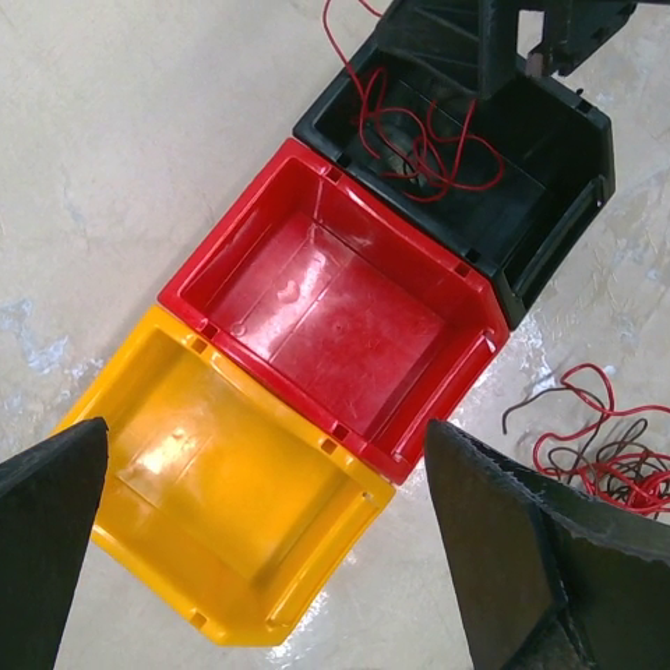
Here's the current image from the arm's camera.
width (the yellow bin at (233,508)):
11.7 centimeters
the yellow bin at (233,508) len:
17.7 centimeters
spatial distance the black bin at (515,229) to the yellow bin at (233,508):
27.4 centimeters
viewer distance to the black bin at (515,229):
38.2 centimeters
